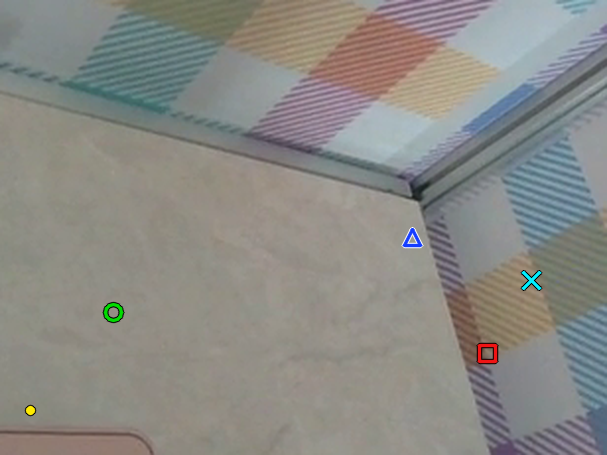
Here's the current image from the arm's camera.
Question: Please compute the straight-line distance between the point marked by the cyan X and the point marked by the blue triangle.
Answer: 13.1cm

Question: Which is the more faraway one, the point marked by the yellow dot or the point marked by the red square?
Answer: the point marked by the red square

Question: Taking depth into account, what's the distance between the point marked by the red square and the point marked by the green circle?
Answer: 43.6cm

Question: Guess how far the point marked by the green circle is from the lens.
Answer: 54.0cm

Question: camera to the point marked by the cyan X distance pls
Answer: 79.2cm

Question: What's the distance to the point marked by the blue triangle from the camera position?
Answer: 80.7cm

